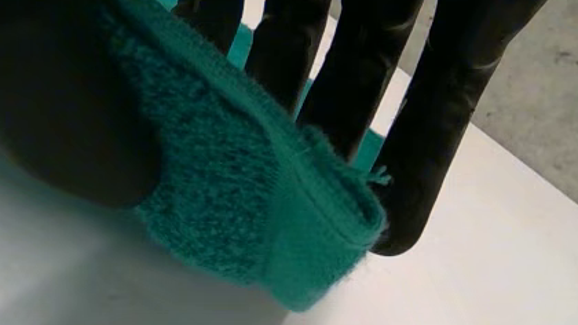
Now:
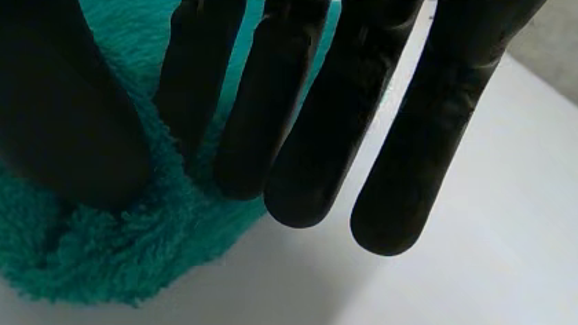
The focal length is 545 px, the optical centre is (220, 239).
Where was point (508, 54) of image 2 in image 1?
hidden
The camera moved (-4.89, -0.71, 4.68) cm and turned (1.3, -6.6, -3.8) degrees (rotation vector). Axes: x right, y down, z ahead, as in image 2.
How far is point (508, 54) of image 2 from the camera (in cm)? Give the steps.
In image 1: hidden, so can't triangulate
Estimated depth ≈ 58.0 cm
